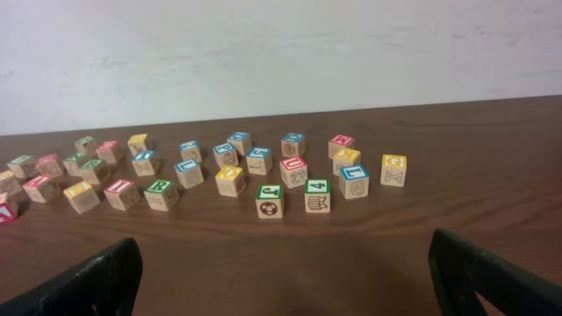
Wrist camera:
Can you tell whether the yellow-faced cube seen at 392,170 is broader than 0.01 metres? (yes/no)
yes
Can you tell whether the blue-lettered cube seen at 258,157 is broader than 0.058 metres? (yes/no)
no
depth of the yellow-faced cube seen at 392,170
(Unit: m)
0.370
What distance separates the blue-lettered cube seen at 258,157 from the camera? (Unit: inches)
16.5
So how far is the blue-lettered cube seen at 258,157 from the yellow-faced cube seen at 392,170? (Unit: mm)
186
